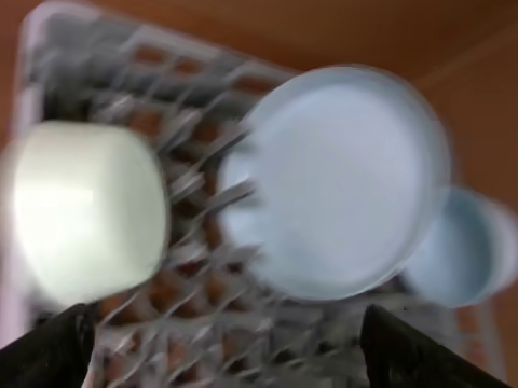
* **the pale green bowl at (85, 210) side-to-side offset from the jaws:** Left: 7 centimetres.
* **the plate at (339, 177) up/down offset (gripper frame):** Down: 4 centimetres.
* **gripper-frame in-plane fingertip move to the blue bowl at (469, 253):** Right: 24 centimetres / down: 12 centimetres.
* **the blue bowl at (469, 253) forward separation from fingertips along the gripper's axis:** 22 centimetres.
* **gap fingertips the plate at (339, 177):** 22 centimetres.
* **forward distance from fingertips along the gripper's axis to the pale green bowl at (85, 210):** 8 centimetres.
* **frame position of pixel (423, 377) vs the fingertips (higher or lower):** Lower.
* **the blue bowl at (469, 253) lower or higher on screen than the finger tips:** Higher.
